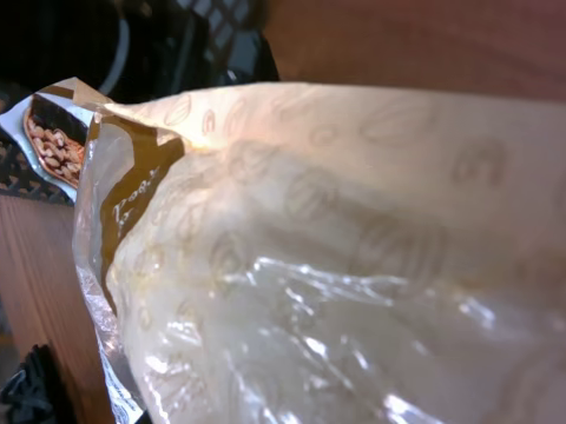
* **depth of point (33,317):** 53.2 cm
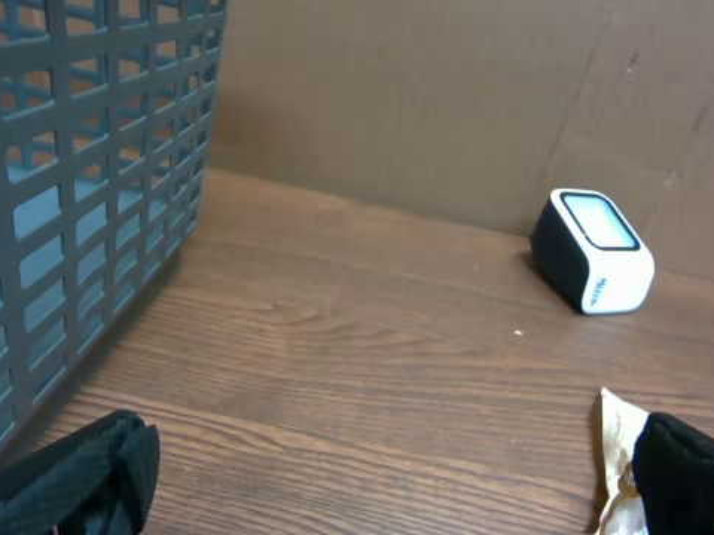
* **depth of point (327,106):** 58.1 cm
